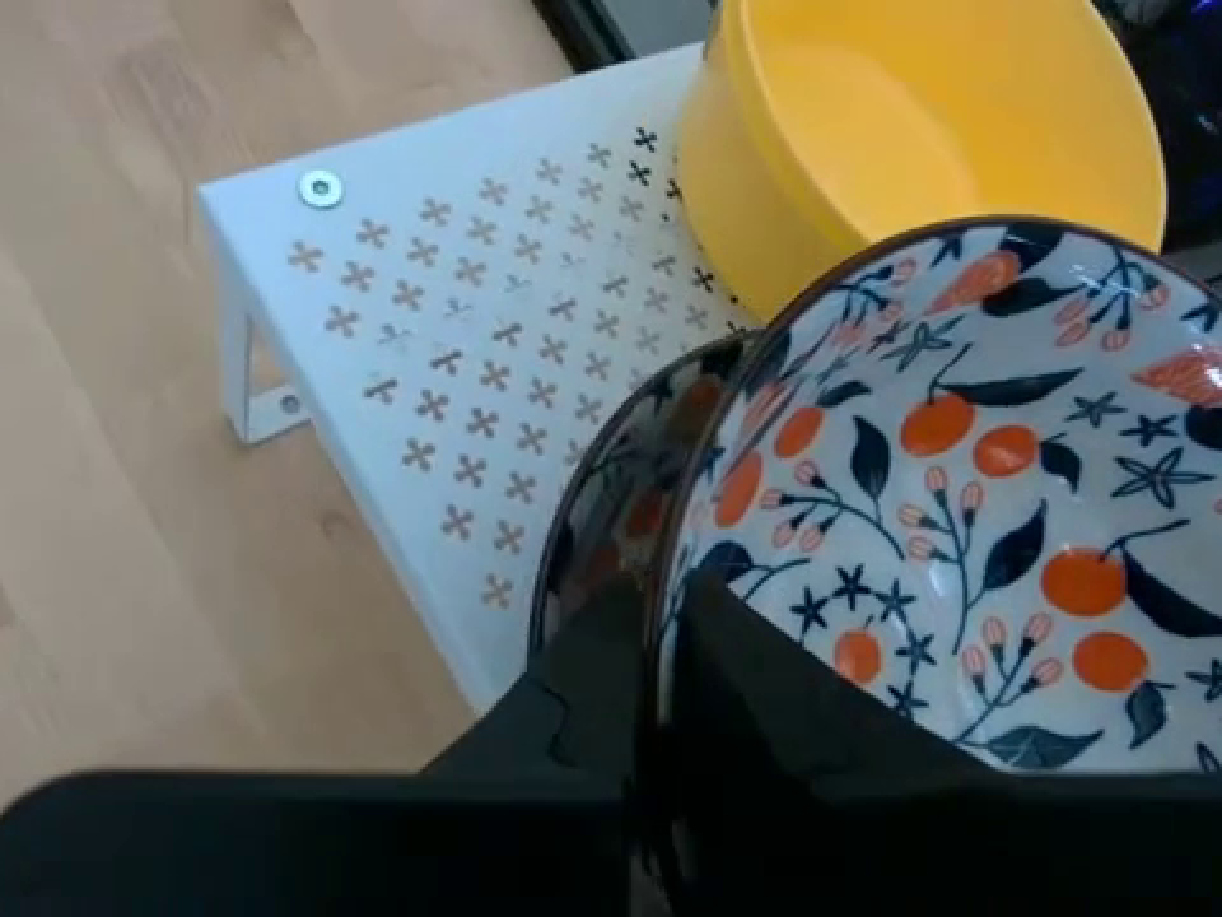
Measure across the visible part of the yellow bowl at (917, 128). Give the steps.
Actual span ≈ 11.8 cm
Edge pixels: (677, 172), (1139, 91)
Span in pixels = √((1139 − 677)² + (172 − 91)²) = 469 px
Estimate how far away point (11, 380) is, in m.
0.269
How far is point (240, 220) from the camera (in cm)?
16.9
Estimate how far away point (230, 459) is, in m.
0.287
